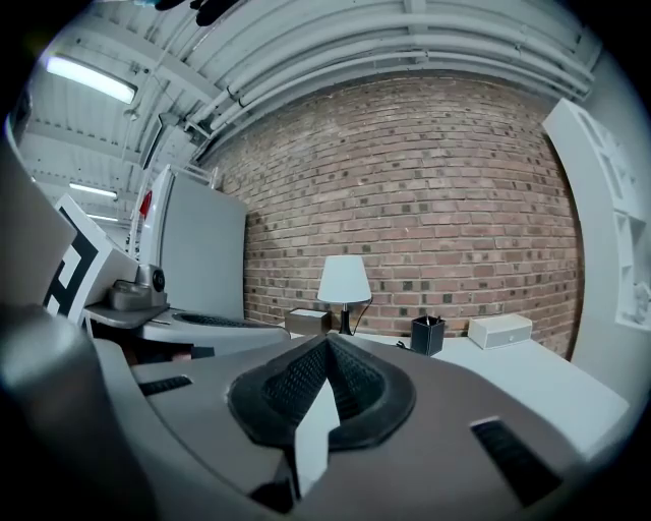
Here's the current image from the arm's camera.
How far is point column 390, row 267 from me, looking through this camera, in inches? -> Approximately 26.3 inches
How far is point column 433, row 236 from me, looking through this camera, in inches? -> Approximately 23.6 inches
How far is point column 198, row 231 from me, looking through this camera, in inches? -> Approximately 25.9 inches
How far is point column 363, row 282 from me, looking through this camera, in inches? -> Approximately 22.1 inches
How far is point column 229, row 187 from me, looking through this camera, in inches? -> Approximately 46.7 inches
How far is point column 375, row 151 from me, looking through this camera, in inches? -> Approximately 28.1 inches
